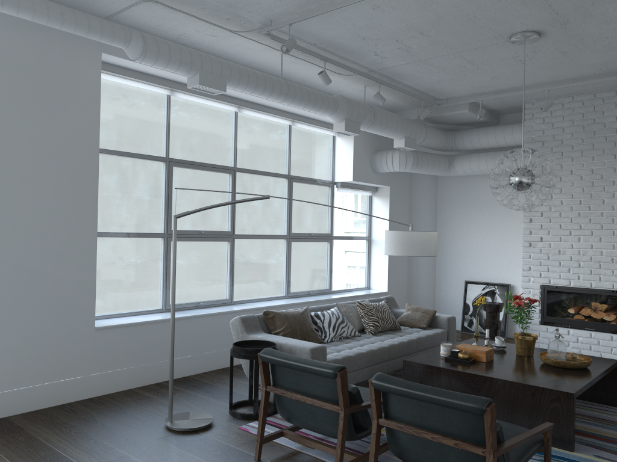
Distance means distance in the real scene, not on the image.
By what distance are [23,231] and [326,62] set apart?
3324 millimetres

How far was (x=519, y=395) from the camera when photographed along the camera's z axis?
3781mm

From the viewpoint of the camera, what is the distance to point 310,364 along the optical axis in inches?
121

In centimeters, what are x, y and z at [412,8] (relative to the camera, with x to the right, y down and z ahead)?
(82, -176, 422)

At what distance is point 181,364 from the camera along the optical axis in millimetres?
5182

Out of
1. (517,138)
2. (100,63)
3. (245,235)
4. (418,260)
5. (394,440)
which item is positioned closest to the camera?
(394,440)

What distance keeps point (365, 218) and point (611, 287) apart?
37.0 metres

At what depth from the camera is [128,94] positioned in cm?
1965

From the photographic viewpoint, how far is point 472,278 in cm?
804

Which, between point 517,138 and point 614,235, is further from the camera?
point 517,138

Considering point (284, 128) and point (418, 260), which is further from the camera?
point (284, 128)

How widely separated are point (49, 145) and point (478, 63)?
163 inches

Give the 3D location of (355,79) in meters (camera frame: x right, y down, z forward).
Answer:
(0.54, -1.75, 6.18)

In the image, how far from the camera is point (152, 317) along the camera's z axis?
511cm

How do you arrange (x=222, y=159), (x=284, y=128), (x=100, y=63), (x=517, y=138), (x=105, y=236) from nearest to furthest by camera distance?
1. (x=100, y=63)
2. (x=105, y=236)
3. (x=517, y=138)
4. (x=222, y=159)
5. (x=284, y=128)

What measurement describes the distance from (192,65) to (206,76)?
162mm

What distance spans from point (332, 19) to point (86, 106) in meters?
2.18

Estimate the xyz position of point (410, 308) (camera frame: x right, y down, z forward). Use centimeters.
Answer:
(118, 90, 616)

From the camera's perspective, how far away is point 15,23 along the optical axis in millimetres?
4028

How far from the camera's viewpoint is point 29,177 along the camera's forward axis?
4.12 metres

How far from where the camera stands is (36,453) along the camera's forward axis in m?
3.36

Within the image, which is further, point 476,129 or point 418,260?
point 418,260

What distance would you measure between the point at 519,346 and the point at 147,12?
424cm
